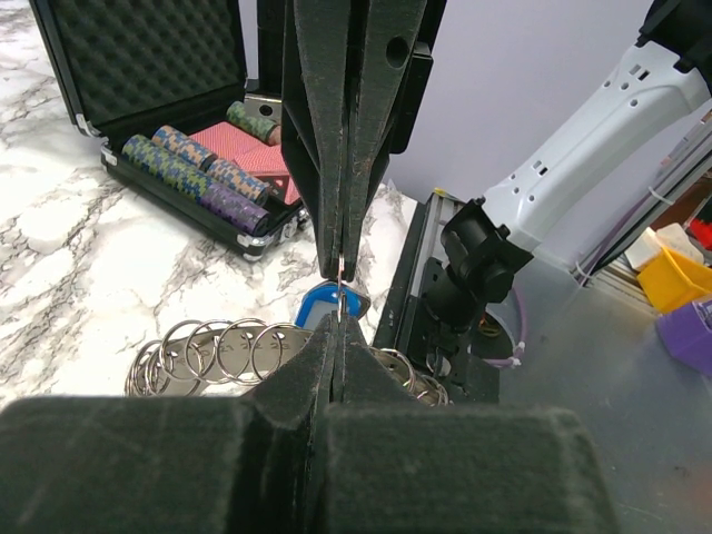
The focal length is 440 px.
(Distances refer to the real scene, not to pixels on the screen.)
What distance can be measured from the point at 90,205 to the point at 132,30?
0.211 m

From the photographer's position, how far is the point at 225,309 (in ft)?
1.367

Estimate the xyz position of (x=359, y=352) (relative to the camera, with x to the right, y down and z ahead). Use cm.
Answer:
(0.0, 2.0, 10.8)

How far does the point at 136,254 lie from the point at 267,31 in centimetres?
31.9

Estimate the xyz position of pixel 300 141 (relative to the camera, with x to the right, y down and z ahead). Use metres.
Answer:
(-0.026, -0.058, 0.194)

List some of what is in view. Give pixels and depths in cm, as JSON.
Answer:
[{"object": "purple bin", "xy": [691, 334], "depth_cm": 68.0}, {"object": "blue key", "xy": [323, 303], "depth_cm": 16.6}, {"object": "yellow bin", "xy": [673, 278], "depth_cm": 78.1}]

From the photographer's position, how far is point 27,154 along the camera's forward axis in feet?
1.492

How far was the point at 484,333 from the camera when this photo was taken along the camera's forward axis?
0.554 metres

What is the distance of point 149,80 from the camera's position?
0.523 meters

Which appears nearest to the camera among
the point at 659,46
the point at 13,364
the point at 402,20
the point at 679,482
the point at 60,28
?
the point at 402,20

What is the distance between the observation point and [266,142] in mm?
615

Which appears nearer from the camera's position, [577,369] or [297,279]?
[297,279]

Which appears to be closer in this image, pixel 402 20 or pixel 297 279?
pixel 402 20

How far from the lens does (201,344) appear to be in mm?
155

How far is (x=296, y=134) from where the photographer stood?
7.63 inches

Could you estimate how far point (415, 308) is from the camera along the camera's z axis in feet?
1.736

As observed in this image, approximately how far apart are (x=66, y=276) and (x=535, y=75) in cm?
63.6

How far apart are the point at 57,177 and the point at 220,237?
179 millimetres
